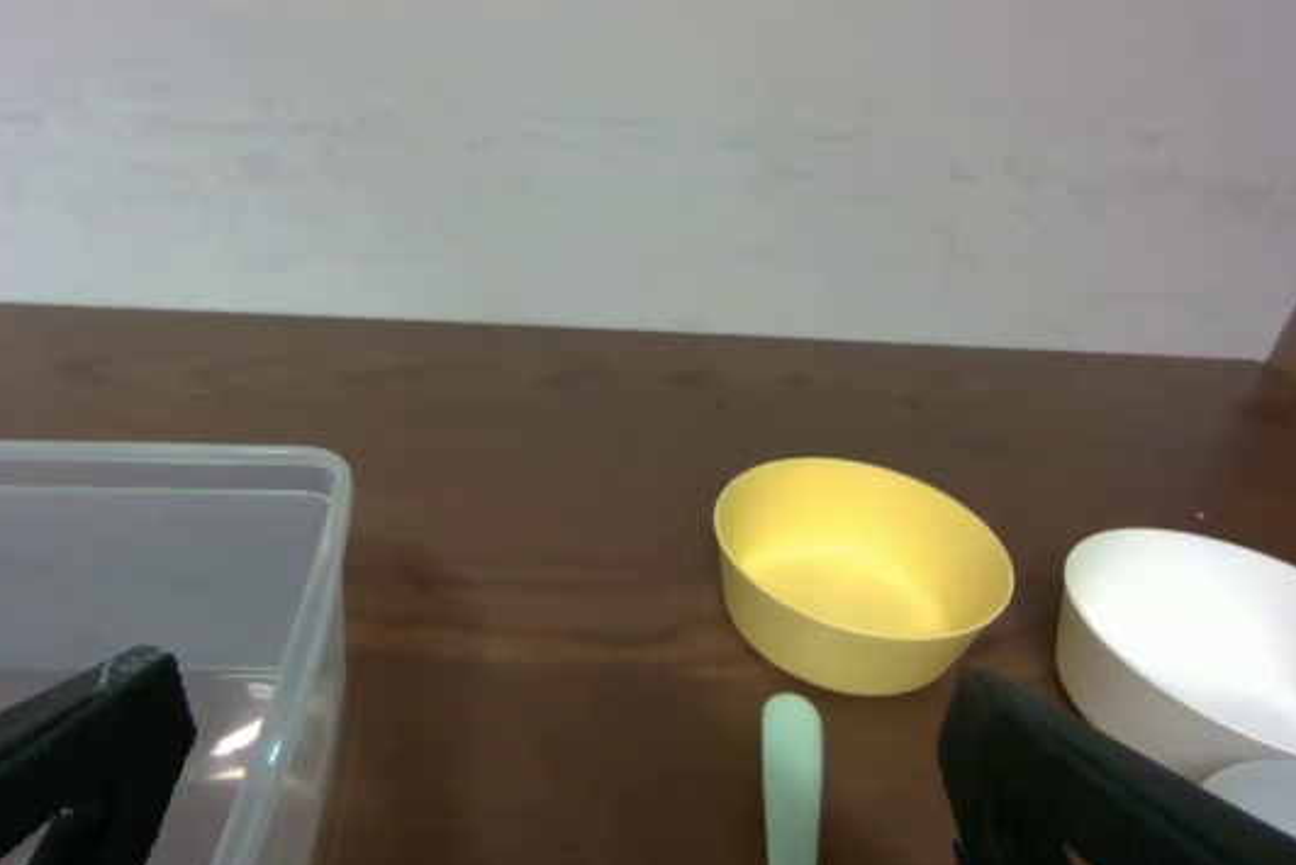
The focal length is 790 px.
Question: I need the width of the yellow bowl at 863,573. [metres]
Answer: approximately 0.11 metres

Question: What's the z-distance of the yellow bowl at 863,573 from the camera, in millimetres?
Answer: approximately 379 millimetres

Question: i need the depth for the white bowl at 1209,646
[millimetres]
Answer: approximately 331 millimetres

